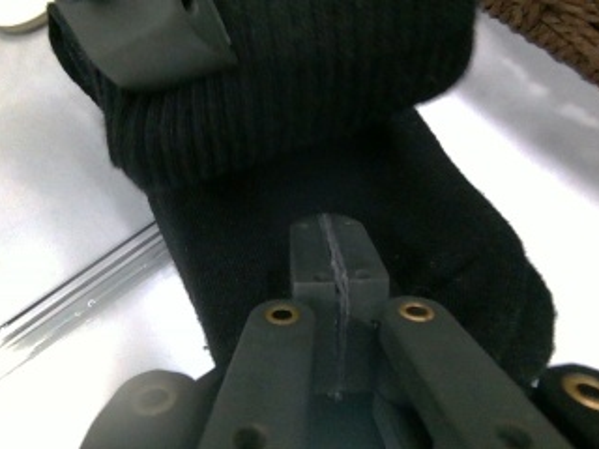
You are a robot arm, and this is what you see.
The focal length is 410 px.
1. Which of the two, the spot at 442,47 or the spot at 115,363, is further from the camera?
the spot at 115,363
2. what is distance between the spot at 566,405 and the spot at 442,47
6.4 cm
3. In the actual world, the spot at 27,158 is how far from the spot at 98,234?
4.6 cm
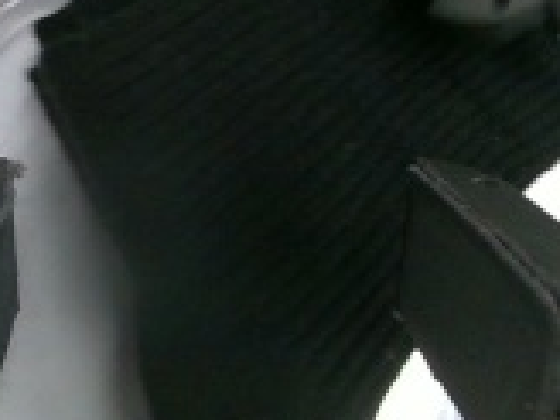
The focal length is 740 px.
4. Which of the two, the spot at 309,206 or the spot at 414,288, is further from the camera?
the spot at 309,206
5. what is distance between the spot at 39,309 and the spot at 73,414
1.9 cm
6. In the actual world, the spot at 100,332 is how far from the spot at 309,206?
4.5 cm
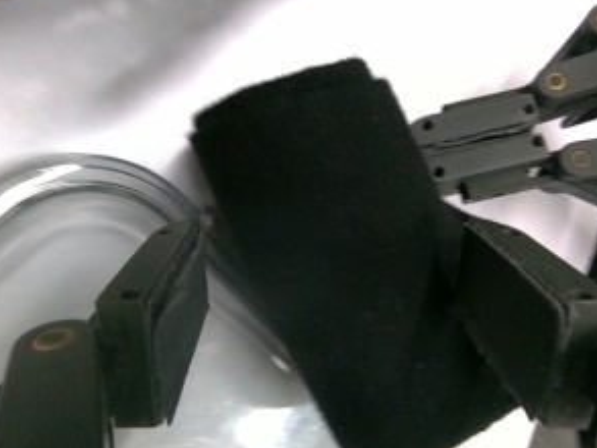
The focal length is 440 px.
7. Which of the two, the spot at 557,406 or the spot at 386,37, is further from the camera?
the spot at 386,37
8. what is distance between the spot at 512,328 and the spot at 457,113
6.9 cm
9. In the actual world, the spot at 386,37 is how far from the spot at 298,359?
12.7 cm
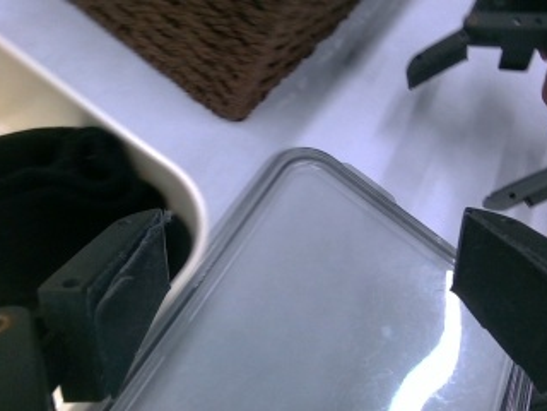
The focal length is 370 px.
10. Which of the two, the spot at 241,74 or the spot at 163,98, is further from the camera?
the spot at 163,98
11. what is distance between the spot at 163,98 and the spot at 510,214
25.5 cm
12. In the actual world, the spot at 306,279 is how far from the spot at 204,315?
5.9 cm
